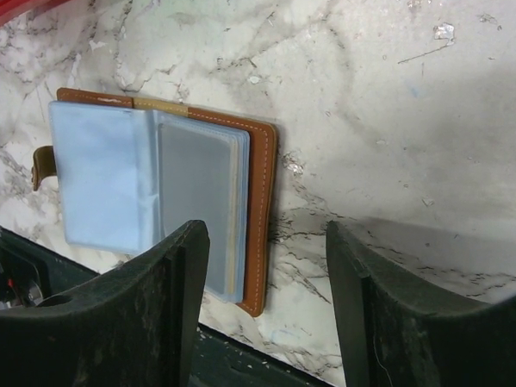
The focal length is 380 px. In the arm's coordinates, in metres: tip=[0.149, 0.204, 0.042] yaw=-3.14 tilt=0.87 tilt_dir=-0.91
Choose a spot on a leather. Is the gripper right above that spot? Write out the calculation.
Leather: pixel (262, 132)
Spot straight below the gripper: (306, 211)
Error right in the picture ≈ -0.018 m
Error up in the picture ≈ 0.036 m
Picture right, in the arm's axes = (cos(yaw), sin(yaw)) = (cos(-3.14), sin(-3.14)) = (-1.000, -0.002)
Picture up, in the arm's axes = (-sin(yaw), cos(yaw)) = (0.002, -1.000)
Move = error right × picture right + error up × picture up = -0.018 × (-1.000, -0.002) + 0.036 × (0.002, -1.000) = (0.018, -0.036) m
Target = tip + move = (0.149, 0.204) + (0.018, -0.036) = (0.167, 0.168) m
Length of the move = √(0.018² + (-0.036)²) = 0.040 m
Lined up (within 0.02 m)? 0.040 ≥ 0.02, so no
